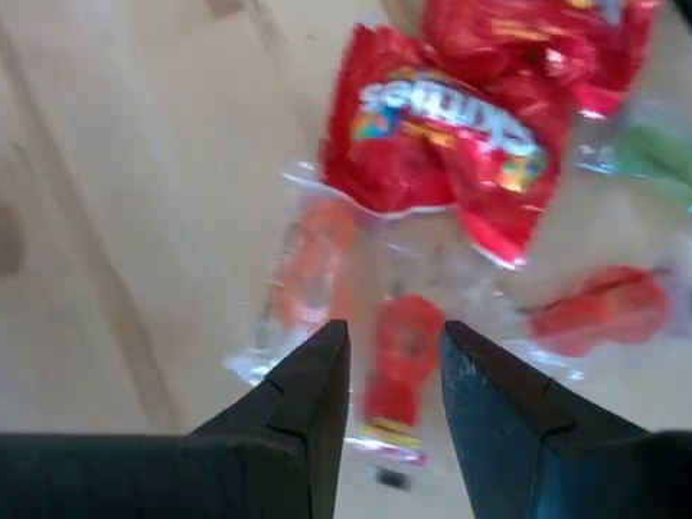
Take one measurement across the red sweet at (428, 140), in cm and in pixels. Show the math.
Real size ≈ 7.2 cm
Endpoints: (332, 111), (557, 179)
Apparent size = √((557 - 332)² + (179 - 111)²) = 235 px
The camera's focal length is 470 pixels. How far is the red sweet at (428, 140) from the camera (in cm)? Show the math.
Depth = focal length · real size / apparent size = 470 · 7.2 / 235 = 14.4 cm
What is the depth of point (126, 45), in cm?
16.6
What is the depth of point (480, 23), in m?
0.143
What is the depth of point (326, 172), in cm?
14.7
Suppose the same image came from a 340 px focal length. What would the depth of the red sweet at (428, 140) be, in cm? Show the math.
Depth = focal length · real size / apparent size = 340 · 7.2 / 235 = 10.4 cm
